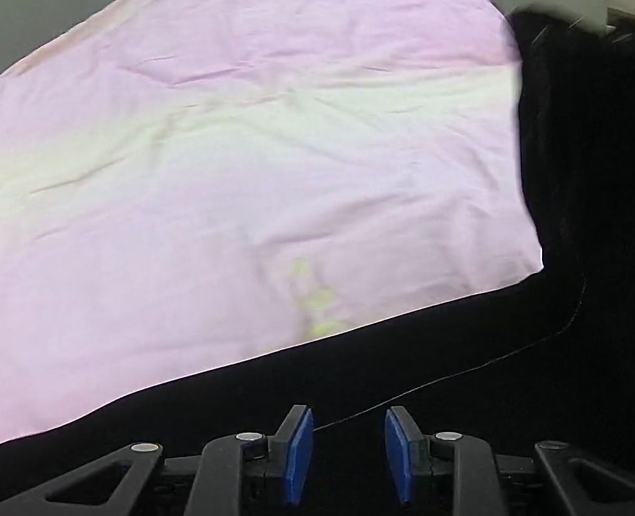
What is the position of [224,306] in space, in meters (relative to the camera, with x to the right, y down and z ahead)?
(-0.074, 0.037, 0.372)

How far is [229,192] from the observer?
1.583 ft

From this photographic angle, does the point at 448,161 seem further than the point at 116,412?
Yes

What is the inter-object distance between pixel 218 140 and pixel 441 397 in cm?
40.9

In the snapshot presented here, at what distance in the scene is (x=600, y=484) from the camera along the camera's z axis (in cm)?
7.3

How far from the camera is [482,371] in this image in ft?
1.024

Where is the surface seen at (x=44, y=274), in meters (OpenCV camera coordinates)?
(-0.255, 0.010, 0.393)

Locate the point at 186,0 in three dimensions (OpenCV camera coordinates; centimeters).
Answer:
(-25.4, -49.6, 79.7)

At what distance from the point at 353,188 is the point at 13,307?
0.355 m

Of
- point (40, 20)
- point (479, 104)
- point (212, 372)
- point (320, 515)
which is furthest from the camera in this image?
point (40, 20)

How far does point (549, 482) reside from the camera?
0.248 feet

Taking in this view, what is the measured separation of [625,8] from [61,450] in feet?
6.810

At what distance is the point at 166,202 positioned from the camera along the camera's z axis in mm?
469

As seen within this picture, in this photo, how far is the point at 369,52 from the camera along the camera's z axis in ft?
2.493

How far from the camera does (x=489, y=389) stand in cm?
30.2

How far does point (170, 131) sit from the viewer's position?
0.578 m

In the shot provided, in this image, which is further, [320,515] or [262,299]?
[262,299]

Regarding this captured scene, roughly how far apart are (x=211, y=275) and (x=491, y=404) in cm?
24.3

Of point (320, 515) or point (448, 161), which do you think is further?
point (448, 161)

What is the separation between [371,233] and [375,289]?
0.071 meters

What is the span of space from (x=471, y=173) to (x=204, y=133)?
32.6cm

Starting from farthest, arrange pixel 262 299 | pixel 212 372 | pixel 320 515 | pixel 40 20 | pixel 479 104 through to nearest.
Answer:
pixel 40 20
pixel 479 104
pixel 262 299
pixel 212 372
pixel 320 515

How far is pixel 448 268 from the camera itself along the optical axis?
0.411 metres
